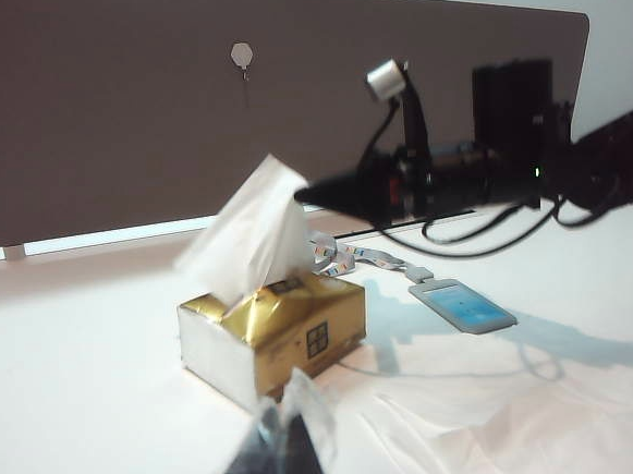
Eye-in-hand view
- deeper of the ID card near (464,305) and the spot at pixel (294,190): ID card near (464,305)
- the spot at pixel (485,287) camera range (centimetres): 59
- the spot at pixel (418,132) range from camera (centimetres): 38
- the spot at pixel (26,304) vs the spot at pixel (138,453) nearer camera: spot at pixel (138,453)
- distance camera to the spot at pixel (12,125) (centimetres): 59
